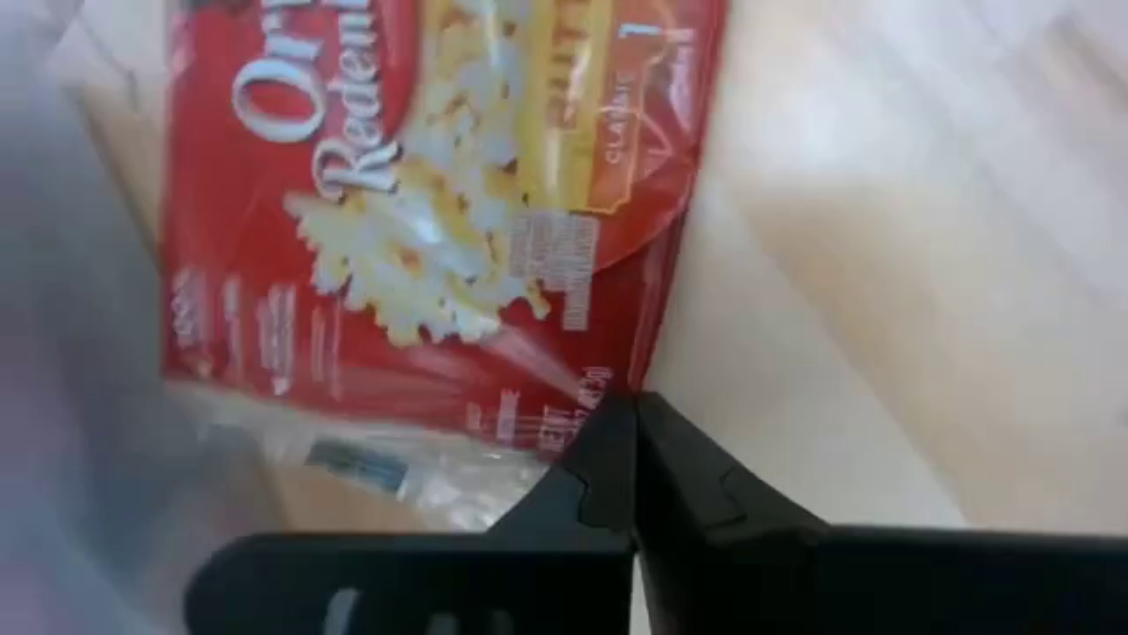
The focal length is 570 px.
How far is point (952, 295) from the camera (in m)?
0.093
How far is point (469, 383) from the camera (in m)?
0.114
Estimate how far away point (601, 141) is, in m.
0.101
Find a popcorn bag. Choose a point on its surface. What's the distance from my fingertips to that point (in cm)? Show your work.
Where the fingertips would meet: at (622, 417), depth ≈ 10.9 cm
Popcorn bag: at (436, 149), depth ≈ 10.7 cm
Ahead = object depth − fingertip depth = 10.7 − 10.9 = -0.2 cm
Right of the fingertips ≈ -3.5 cm
Down from the fingertips ≈ -5.0 cm
Distance = √(ahead² + right² + down²) = √((-0.2)² + (-3.5)² + (-5.0)²) = 6.1 cm
